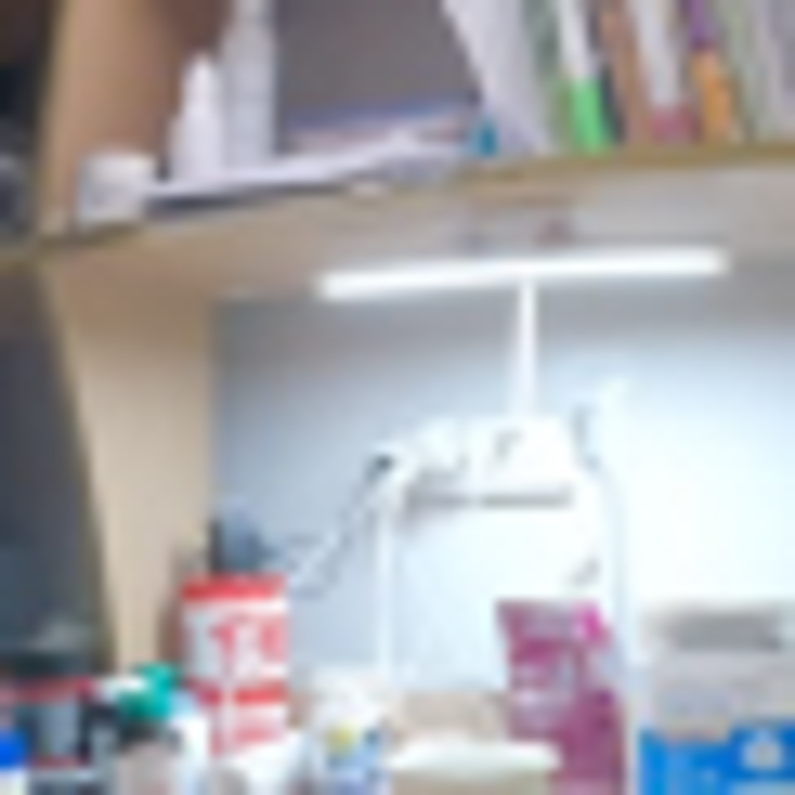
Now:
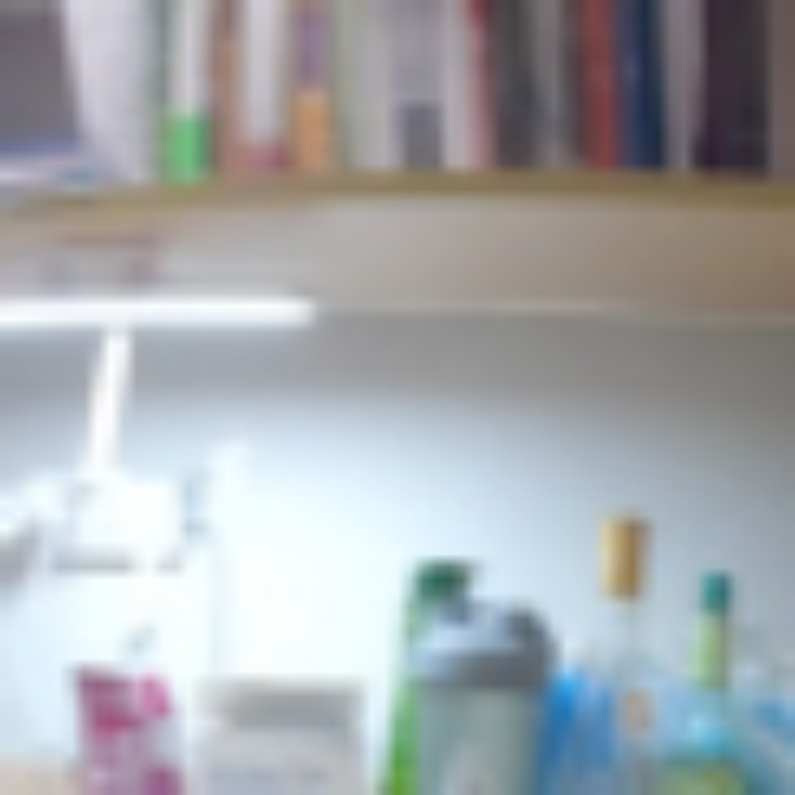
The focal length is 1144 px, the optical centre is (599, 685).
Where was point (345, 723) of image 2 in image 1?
[777, 640]
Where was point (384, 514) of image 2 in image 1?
[769, 440]
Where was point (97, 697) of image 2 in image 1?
[523, 628]
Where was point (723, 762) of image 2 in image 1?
out of view
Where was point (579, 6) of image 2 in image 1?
out of view
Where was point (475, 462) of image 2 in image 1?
out of view
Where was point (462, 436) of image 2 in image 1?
out of view
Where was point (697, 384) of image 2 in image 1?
out of view
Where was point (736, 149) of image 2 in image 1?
out of view
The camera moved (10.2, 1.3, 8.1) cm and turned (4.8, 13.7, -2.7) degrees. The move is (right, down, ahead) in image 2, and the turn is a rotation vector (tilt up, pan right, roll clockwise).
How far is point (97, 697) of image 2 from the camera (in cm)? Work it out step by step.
Match in image 1: (523, 628)
Lens distortion: too large to triangulate
Depth by eye ≈ 79.0 cm
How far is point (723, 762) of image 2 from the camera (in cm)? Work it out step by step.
Match in image 1: out of view, so can't triangulate
Depth by eye ≈ 73.7 cm
